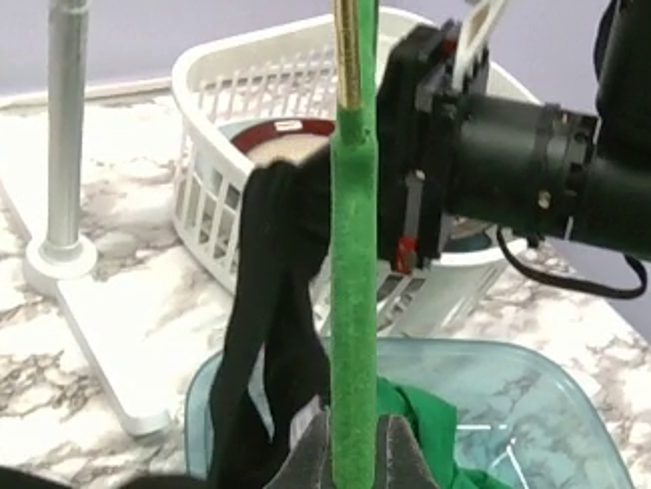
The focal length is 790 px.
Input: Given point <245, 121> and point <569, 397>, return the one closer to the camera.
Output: Point <569, 397>.
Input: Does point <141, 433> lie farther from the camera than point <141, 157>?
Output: No.
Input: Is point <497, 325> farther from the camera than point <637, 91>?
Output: Yes.
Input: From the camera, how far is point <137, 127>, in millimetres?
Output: 877mm.
